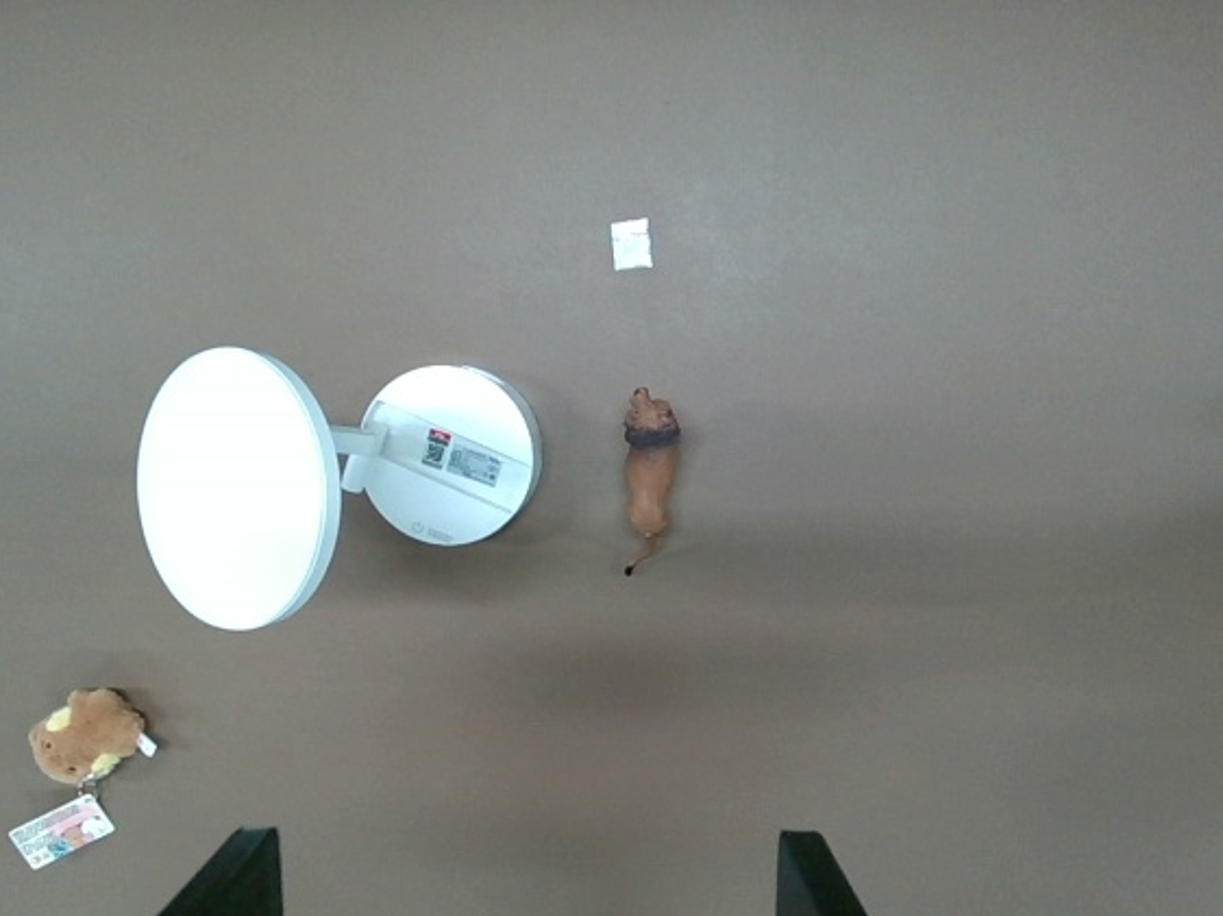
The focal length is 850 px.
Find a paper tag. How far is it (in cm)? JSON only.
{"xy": [68, 827], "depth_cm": 66.8}
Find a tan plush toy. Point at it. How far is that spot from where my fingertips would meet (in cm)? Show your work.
Where the fingertips would meet: at (532, 850), depth ≈ 16.4 cm
Tan plush toy: at (83, 738), depth ≈ 62.2 cm
Forward = object depth - fingertip depth = 62.2 - 16.4 = 45.8 cm
Right of the fingertips ≈ -36.3 cm
Down from the fingertips ≈ 9.2 cm
Straight-line distance = √(forward² + right² + down²) = √(45.8² + (-36.3)² + 9.2²) = 59.2 cm
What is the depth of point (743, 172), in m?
0.520
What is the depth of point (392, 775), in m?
0.629
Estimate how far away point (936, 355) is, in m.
0.528
